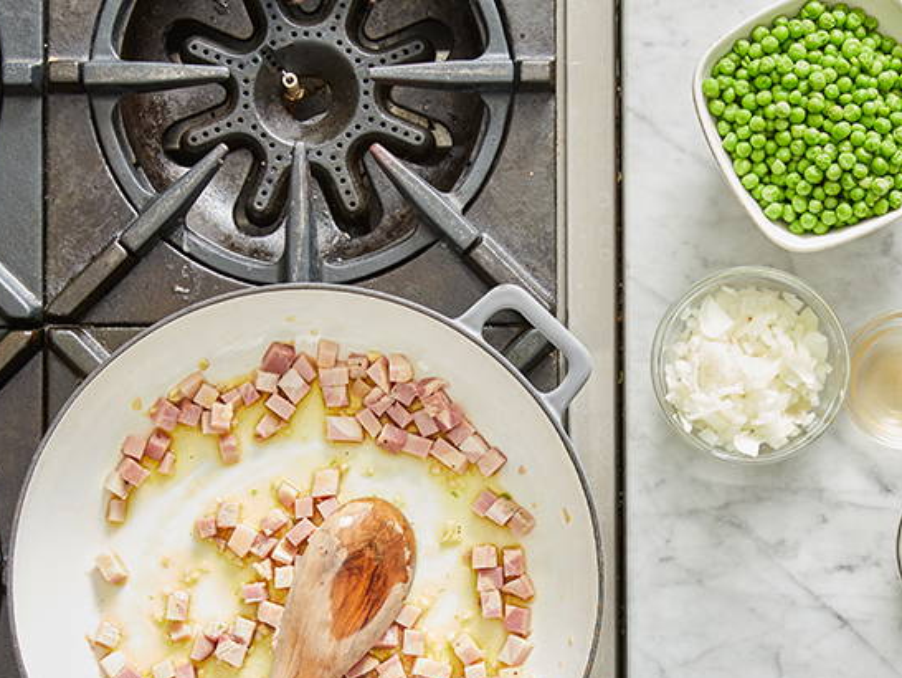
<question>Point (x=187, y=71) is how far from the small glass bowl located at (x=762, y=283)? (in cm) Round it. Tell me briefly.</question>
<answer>That's roughly 32 cm.</answer>
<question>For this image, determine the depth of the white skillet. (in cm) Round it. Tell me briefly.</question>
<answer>That's 94 cm.</answer>
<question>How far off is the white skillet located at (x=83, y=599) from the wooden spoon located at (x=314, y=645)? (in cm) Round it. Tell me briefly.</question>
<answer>About 13 cm apart.</answer>
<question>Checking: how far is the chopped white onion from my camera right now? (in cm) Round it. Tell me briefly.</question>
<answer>The chopped white onion sits about 90 cm away.</answer>
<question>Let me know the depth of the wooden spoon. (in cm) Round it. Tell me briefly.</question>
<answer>Close to 90 cm.</answer>
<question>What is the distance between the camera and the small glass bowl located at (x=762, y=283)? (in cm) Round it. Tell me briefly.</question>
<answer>About 93 cm from the camera.</answer>
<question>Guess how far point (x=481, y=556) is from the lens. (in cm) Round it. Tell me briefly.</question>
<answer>Roughly 93 cm.</answer>
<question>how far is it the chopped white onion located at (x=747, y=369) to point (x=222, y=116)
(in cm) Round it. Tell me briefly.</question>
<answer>approx 31 cm</answer>
